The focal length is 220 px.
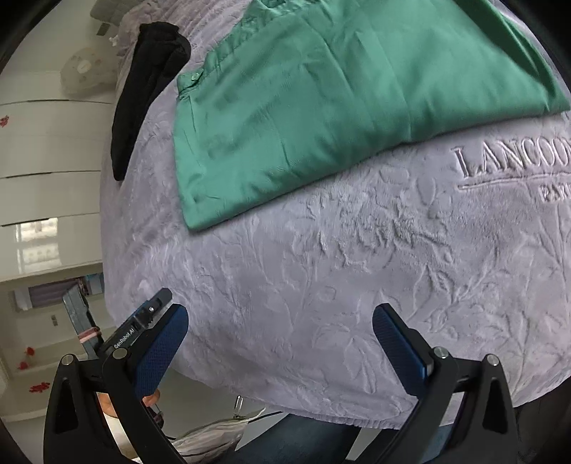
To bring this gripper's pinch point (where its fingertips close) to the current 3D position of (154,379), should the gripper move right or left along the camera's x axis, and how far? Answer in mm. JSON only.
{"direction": "left", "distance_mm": 52}

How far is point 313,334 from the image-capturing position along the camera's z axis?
0.20 metres

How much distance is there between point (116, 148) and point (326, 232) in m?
0.58

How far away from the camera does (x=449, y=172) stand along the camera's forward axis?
0.13 meters

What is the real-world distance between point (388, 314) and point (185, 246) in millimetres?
299

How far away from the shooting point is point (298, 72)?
0.17 m

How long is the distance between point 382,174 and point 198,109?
271 mm

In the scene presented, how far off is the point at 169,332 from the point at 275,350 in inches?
6.83

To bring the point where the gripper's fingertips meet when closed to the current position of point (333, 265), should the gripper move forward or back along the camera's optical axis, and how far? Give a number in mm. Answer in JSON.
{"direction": "forward", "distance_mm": 60}

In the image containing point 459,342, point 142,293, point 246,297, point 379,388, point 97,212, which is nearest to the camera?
point 459,342

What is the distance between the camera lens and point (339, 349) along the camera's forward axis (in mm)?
189

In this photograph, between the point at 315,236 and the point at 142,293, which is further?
the point at 142,293

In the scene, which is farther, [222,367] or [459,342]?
[222,367]

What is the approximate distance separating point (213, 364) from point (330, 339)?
8.42 inches

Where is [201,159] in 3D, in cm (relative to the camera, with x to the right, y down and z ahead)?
(-11.0, -11.6, 27.1)

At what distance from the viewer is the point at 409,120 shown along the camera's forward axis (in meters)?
0.12

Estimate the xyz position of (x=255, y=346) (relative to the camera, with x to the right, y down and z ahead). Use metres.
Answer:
(-0.034, 0.124, 0.251)

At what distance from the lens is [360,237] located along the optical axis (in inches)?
6.85

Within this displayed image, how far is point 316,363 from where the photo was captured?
20.6 centimetres

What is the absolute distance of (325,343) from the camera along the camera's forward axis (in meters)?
0.20

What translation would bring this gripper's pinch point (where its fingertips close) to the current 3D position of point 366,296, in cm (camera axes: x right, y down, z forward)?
(6.9, 0.7, 4.5)

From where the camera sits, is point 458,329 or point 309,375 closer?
point 458,329

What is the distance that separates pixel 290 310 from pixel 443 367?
0.570 feet

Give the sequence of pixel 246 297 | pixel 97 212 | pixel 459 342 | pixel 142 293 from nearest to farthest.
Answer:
pixel 459 342, pixel 246 297, pixel 142 293, pixel 97 212

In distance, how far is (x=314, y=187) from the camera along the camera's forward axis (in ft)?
0.65

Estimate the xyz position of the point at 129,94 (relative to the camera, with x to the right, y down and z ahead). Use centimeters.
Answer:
(-35.6, -34.9, 32.9)

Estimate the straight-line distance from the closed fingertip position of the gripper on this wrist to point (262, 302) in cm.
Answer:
11.4
